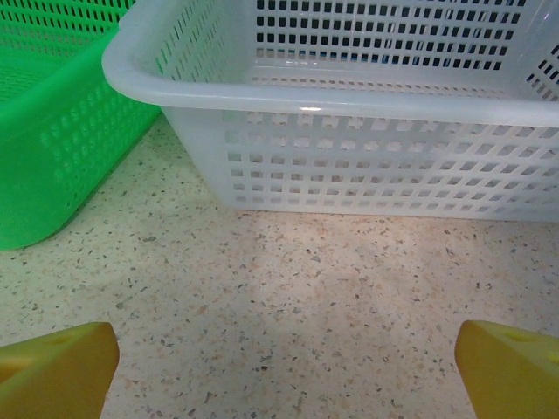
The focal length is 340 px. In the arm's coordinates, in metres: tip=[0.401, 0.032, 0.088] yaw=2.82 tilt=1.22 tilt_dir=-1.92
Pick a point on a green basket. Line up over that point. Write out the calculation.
Green basket: at (68, 127)
Going straight down, the gripper lands at: (274, 413)
Offset right in the image ≈ -0.110 m
Offset up in the image ≈ 0.112 m
Image right, in the arm's axes = (cos(yaw), sin(yaw)) = (cos(2.82), sin(2.82)) = (-0.949, 0.316)
Image up, in the arm's axes = (-sin(yaw), cos(yaw)) = (-0.316, -0.949)
Move = offset right × image right + offset up × image up = -0.110 × (-0.949, 0.316) + 0.112 × (-0.316, -0.949) = (0.069, -0.141) m
Goal = tip + move = (0.401, 0.032) + (0.069, -0.141) = (0.470, -0.109) m
Length of the move = √(0.069² + (-0.141)²) = 0.157 m
Lined up to begin with (within 0.02 m)? 0.157 ≥ 0.02, so no
